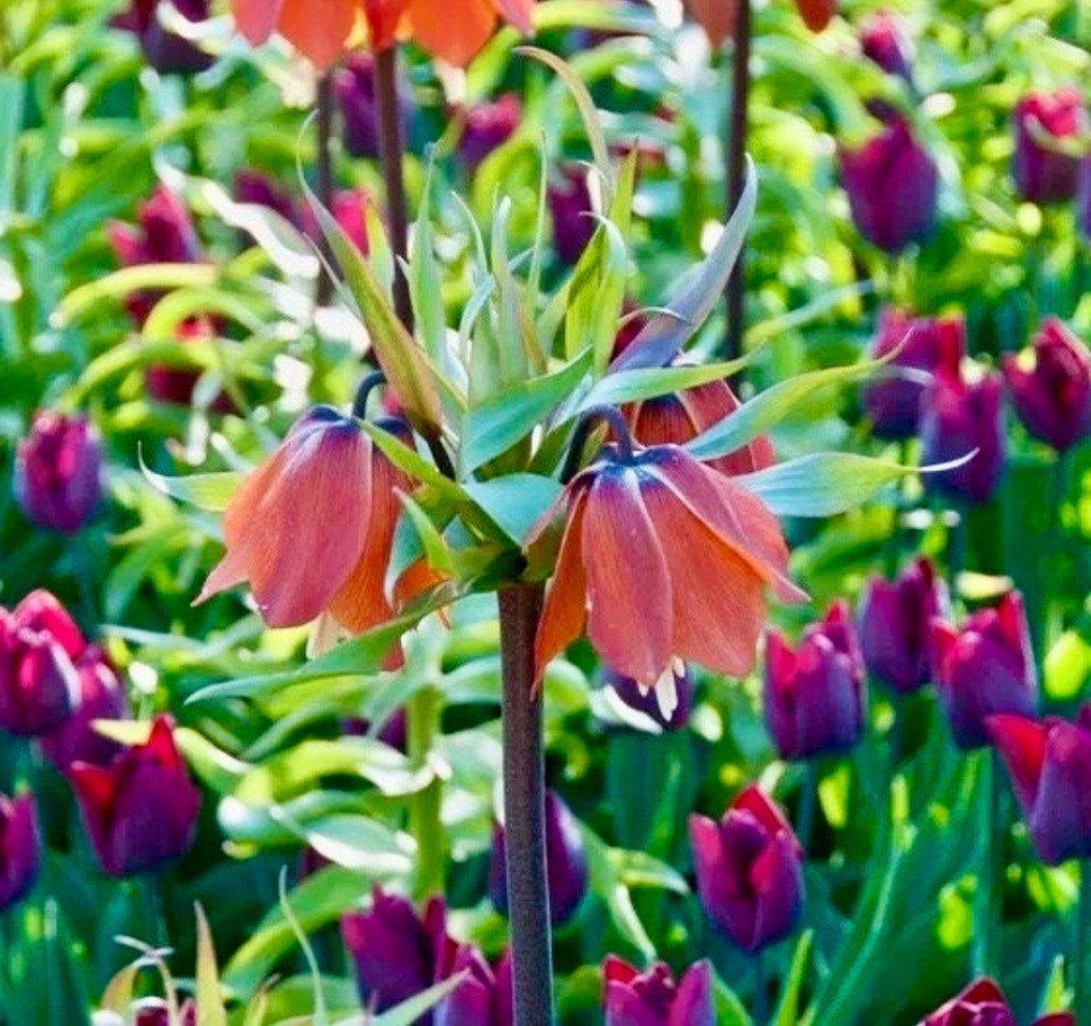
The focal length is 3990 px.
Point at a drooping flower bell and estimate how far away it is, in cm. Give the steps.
Position in the image: (661, 565)
Edges: (557, 505), (762, 624)
Size in pixels = sqrt((762 - 557)**2 + (624 - 505)**2) = 237 px
True size ~ 5.5 cm
Distance = focal length * true size / size in pixels = 3990 * 5.5 / 237 = 92.6 cm
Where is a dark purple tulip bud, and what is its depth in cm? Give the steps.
Position in the image: (749, 870)
Edges: (736, 798), (764, 947)
Size in pixels = sqrt((764 - 736)**2 + (947 - 798)**2) = 152 px
True size ~ 4.5 cm
Distance = focal length * true size / size in pixels = 3990 * 4.5 / 152 = 118.1 cm
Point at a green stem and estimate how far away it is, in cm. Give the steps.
Position in the image: (425, 797)
Edges: (423, 687), (428, 895)
Size in pixels = sqrt((428 - 423)**2 + (895 - 687)**2) = 208 px
True size ~ 6.9 cm
Distance = focal length * true size / size in pixels = 3990 * 6.9 / 208 = 132.4 cm
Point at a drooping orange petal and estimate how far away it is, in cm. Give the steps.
Position in the image: (625, 579)
Edges: (610, 470), (641, 682)
Size in pixels = sqrt((641 - 610)**2 + (682 - 470)**2) = 214 px
True size ~ 4.9 cm
Distance = focal length * true size / size in pixels = 3990 * 4.9 / 214 = 91.4 cm
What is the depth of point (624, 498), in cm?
91.8
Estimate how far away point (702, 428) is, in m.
0.999
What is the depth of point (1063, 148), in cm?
167.8
